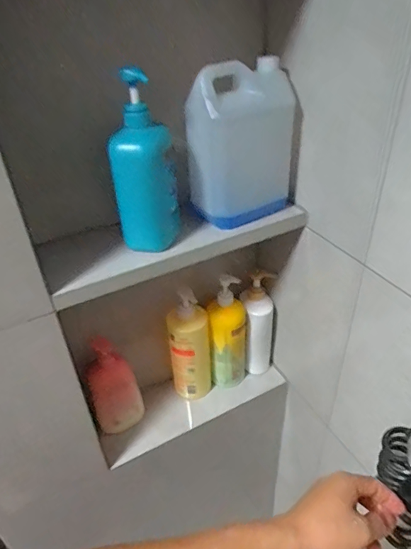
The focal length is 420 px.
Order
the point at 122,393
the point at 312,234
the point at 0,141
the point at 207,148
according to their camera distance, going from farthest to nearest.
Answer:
1. the point at 122,393
2. the point at 312,234
3. the point at 207,148
4. the point at 0,141

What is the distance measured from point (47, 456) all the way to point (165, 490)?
27.8 cm

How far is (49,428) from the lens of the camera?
695 mm

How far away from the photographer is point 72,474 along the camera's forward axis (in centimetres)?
75.5

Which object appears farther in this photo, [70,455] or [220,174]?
[70,455]

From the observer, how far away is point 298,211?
70.8 cm

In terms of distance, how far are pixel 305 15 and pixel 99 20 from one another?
0.330 meters

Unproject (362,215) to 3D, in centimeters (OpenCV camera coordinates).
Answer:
(22.8, -8.5, 60.4)

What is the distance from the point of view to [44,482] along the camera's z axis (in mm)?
738

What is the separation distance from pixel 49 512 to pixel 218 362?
0.418 meters

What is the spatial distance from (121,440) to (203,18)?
0.759m

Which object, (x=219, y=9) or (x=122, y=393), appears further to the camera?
(x=122, y=393)

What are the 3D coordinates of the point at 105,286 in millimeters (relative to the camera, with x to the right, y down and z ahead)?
(-135, 16, 561)

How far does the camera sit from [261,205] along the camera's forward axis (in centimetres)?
69.8

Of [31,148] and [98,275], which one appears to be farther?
[98,275]

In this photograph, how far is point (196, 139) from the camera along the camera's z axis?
59.6 centimetres

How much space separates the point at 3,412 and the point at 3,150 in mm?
425

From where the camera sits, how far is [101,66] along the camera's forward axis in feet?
1.472

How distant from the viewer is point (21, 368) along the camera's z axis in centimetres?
59.4

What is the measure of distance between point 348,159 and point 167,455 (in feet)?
2.139

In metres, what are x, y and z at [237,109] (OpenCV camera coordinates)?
(0.046, -0.239, 0.603)

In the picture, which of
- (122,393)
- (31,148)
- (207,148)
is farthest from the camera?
(122,393)

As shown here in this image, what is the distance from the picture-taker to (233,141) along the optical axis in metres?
0.625
